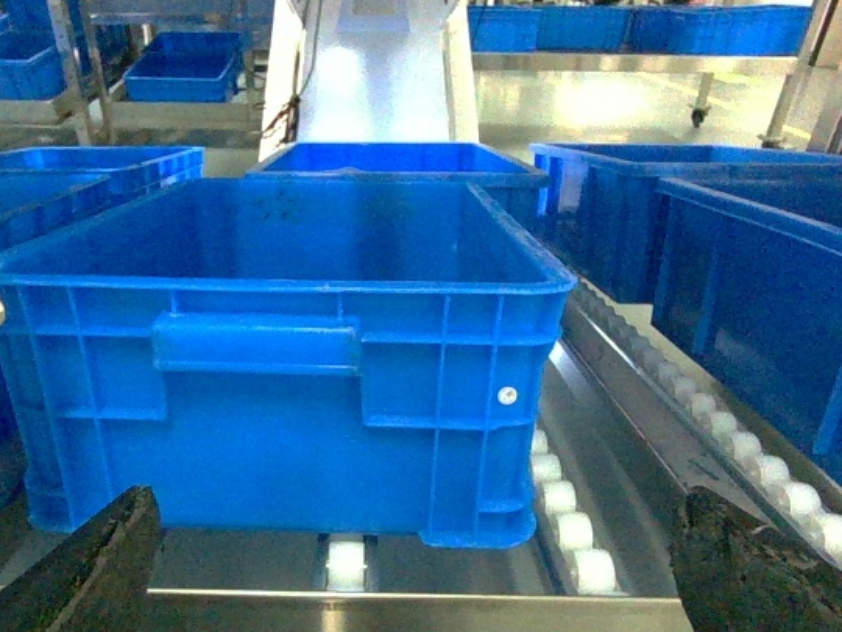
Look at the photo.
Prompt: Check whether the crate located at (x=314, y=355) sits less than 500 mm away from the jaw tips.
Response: yes

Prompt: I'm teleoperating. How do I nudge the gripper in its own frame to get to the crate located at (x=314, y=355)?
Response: left by 32 mm; down by 77 mm; forward by 193 mm

